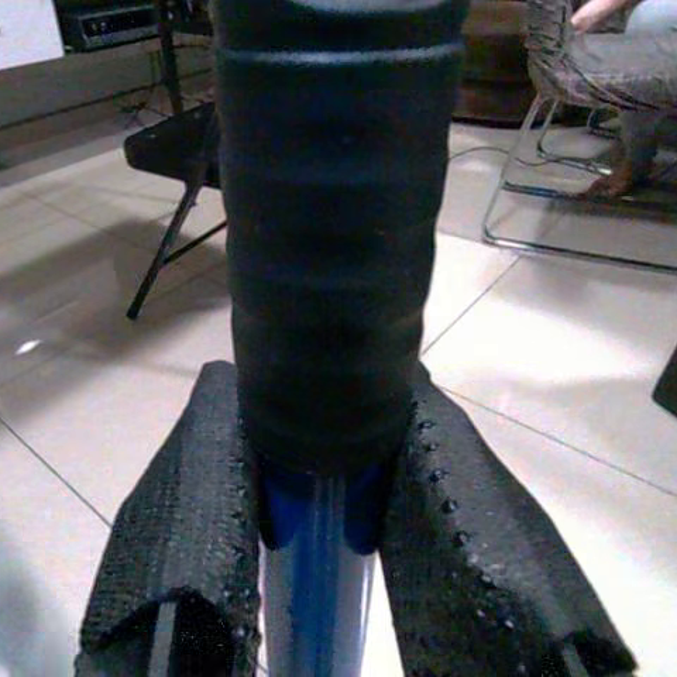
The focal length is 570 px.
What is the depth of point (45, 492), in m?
0.805
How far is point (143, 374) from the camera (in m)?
0.987
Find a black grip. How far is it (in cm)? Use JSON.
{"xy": [350, 186], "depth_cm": 5.4}
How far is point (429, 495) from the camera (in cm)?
6.3
